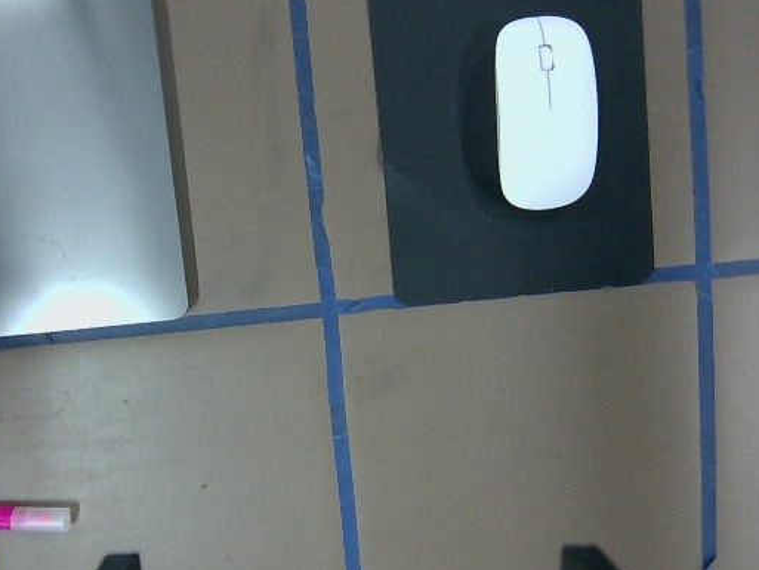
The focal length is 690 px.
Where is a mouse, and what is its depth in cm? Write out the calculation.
Location: (545, 64)
Edge pixels: (543, 16), (550, 208)
Apparent size = √((550 − 543)² + (208 − 16)²) = 192 px
Physical size ≈ 11.2 cm
Depth = focal length × physical size ÷ apparent size = 690 × 11.2 ÷ 192 = 40.2 cm
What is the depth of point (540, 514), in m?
0.458
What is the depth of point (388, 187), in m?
0.430
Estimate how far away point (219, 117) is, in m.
0.425
